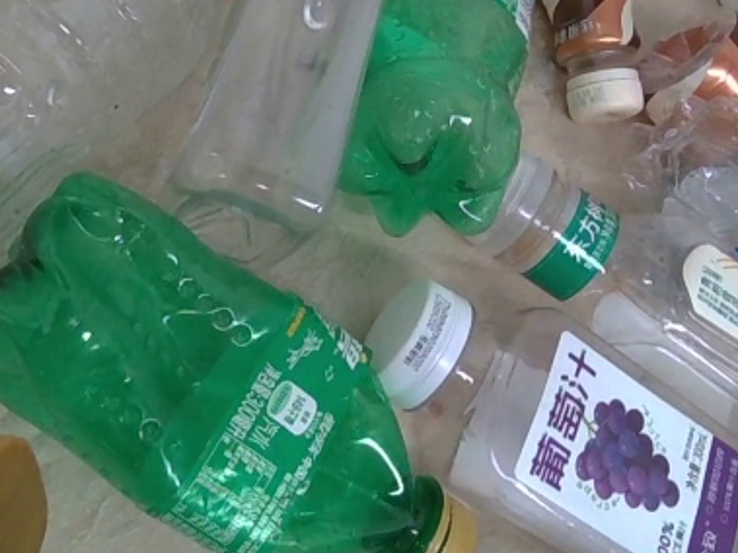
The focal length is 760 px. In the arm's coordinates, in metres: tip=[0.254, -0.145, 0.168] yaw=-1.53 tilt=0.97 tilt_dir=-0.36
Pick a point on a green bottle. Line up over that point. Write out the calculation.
Green bottle: pixel (197, 386)
Where the gripper would land: (178, 486)
Error right in the image ≈ 0.002 m
Error up in the image ≈ 0.025 m
Image right, in the arm's axes = (cos(yaw), sin(yaw)) = (cos(-1.53), sin(-1.53)) = (0.041, -0.999)
Image up, in the arm's axes = (-sin(yaw), cos(yaw)) = (0.999, 0.041)
Move = error right * image right + error up * image up = 0.002 * (0.041, -0.999) + 0.025 * (0.999, 0.041) = (0.025, -0.001) m
Target = tip + move = (0.254, -0.145) + (0.025, -0.001) = (0.279, -0.146) m
Length of the move = sqrt(0.025^2 + (-0.001)^2) = 0.025 m
Lined up to begin with (within 0.02 m)? 0.025 >= 0.02, so no
